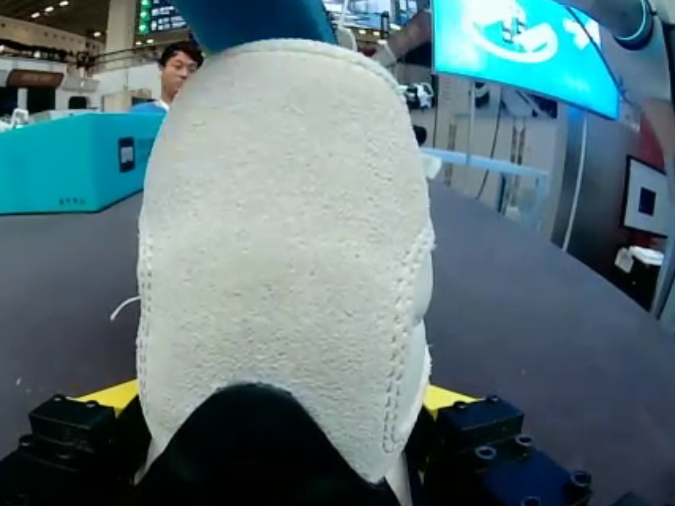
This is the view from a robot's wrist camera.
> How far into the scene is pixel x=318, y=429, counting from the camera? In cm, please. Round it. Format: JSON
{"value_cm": 6}
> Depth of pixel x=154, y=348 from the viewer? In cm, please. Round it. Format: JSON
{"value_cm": 6}
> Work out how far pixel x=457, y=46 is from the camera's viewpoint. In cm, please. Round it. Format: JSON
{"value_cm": 126}
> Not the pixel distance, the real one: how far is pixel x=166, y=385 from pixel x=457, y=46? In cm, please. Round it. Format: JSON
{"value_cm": 166}
